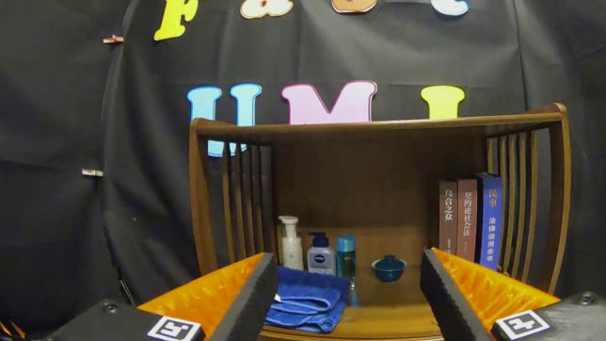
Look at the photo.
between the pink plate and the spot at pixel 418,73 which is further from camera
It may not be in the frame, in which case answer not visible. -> not visible
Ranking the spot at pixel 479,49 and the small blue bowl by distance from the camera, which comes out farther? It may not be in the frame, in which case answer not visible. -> It would be the spot at pixel 479,49.
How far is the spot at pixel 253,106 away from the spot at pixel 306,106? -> About 0.9 ft, straight-line.
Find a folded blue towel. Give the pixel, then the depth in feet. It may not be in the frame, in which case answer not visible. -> 306,301, 1.8 ft
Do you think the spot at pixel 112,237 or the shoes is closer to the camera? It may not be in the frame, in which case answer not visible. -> not visible
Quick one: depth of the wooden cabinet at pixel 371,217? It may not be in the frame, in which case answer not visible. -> Around 2.6 ft.
